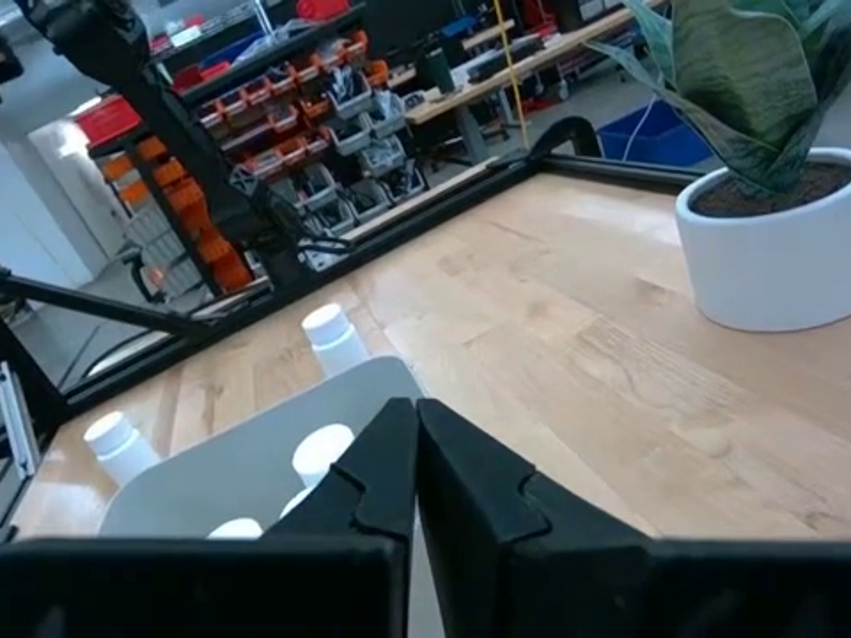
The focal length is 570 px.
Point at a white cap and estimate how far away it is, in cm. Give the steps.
Location: (309, 459)
Opposite edges: (300, 474), (341, 425)
Size in the image = √((341 - 300)² + (474 - 425)²) = 64 px
Physical size ≈ 3.4 cm
Distance from the camera = focal length · physical size / size in the image = 570 · 3.4 / 64 = 30.3 cm
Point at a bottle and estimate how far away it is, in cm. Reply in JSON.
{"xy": [128, 458], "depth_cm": 47.5}
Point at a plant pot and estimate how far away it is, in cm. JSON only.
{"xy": [786, 266], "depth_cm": 30.7}
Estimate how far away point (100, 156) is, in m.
2.904
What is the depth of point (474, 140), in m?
2.891
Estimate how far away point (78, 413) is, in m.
0.760
